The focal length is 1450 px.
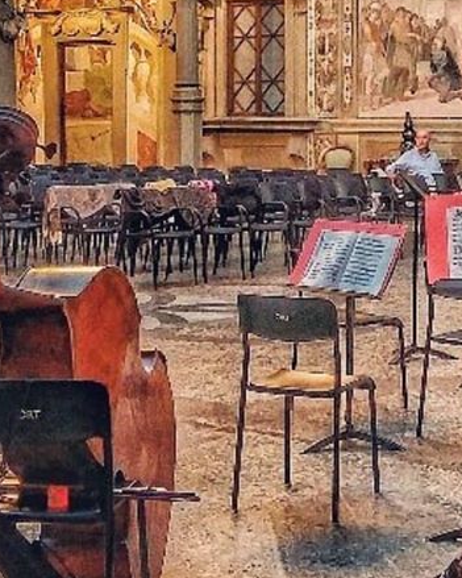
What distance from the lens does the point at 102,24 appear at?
20398 millimetres

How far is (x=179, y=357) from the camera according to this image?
811 centimetres

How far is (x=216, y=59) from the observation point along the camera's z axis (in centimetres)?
2032

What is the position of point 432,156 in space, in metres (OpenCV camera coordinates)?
(2.14, -1.41, 15.25)

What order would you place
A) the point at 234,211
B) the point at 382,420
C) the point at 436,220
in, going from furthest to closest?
the point at 234,211 > the point at 382,420 > the point at 436,220

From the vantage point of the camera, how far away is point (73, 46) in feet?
69.1

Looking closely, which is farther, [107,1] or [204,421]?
[107,1]

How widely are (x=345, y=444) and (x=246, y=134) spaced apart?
14.3 meters

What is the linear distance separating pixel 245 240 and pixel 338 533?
11.1 m

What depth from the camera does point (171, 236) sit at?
39.0ft

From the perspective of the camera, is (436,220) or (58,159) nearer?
(436,220)

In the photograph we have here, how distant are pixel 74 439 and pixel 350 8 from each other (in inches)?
636

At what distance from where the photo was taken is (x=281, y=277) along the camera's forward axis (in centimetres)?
1210

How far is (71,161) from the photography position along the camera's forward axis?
21576 millimetres

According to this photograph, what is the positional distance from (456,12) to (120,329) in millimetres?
14862

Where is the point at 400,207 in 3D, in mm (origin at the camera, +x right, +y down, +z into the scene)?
(1770, -851, 15006)

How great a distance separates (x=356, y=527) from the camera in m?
4.83

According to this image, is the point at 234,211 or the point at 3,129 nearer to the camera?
the point at 3,129

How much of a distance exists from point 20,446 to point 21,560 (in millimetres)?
286

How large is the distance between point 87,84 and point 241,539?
16829mm

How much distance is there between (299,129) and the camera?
1935 cm

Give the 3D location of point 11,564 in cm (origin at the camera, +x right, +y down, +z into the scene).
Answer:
(-47, 60, 318)

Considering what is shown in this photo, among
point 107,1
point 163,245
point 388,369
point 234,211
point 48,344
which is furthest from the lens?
point 107,1
